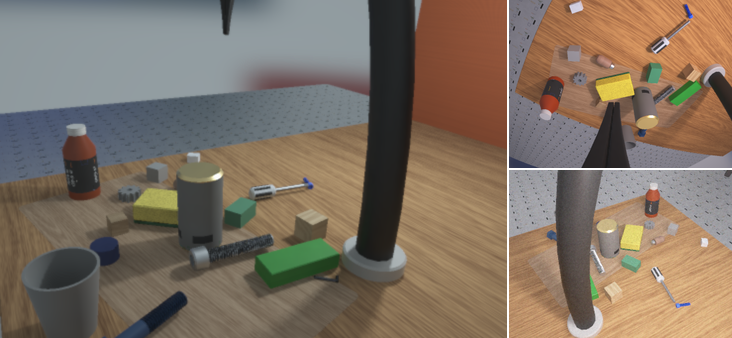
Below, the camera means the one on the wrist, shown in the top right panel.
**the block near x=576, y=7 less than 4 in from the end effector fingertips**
nope

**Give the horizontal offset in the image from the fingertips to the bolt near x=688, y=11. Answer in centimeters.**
16 cm to the right

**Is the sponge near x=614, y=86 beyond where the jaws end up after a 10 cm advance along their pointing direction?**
yep

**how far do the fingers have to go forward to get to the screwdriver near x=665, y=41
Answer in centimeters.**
28 cm

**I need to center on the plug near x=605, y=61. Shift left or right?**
left

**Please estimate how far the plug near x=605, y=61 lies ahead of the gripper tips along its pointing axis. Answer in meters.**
0.28 m

